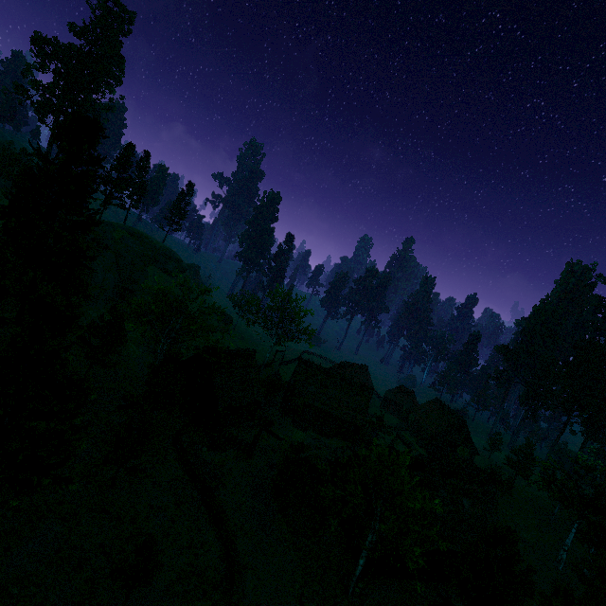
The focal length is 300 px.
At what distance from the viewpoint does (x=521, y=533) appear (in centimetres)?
3872

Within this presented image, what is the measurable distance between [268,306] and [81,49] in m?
61.6

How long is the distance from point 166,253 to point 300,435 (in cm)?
4968

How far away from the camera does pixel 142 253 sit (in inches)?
2440

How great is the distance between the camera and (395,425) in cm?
6203

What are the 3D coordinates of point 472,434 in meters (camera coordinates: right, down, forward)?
(42.91, 33.11, 76.50)

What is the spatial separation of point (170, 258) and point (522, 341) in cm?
8893

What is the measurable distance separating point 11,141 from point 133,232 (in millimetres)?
35392

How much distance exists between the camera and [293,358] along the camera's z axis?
255 feet

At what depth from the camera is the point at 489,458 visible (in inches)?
2474

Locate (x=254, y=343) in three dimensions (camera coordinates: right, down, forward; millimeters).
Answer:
(-11899, 9820, 73938)

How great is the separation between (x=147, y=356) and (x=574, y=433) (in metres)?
84.0

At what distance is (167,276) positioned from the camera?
6762 cm

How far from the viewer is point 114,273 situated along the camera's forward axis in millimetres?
52375

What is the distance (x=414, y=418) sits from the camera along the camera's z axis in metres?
63.8

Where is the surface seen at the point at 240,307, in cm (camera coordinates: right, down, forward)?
(-1493, 103, 7294)

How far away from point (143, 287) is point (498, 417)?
84.9 m

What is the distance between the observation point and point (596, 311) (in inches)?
3029
